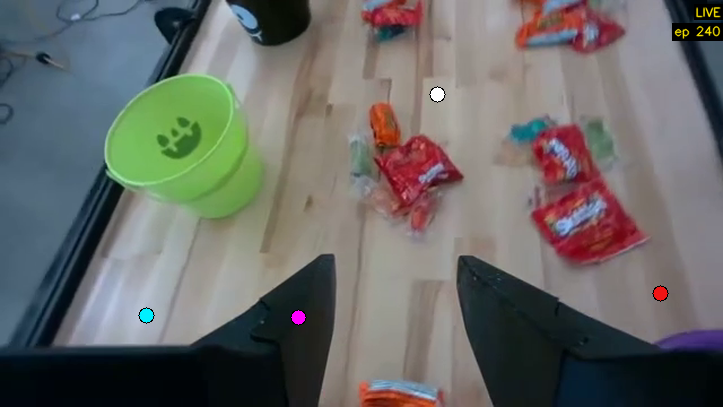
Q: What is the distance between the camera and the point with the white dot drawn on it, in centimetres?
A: It's roughly 48.6 centimeters from the lens.
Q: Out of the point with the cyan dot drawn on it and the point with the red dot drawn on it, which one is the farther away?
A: The point with the cyan dot drawn on it, I'd say.
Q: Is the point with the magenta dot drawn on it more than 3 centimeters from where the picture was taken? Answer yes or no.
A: yes
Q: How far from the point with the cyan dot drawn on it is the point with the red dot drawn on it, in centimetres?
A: I get 53.2 centimeters.
